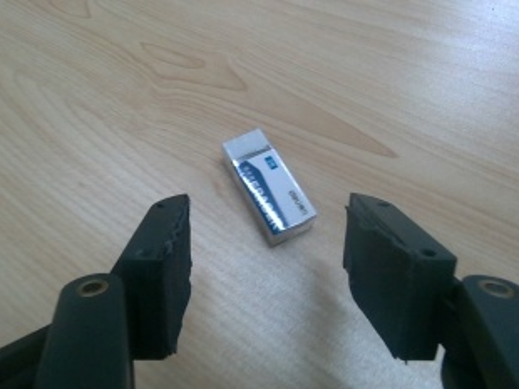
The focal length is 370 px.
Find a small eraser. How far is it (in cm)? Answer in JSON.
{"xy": [280, 205], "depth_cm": 12.8}
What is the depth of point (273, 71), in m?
0.173
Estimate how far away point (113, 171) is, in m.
0.149
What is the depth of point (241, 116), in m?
0.161
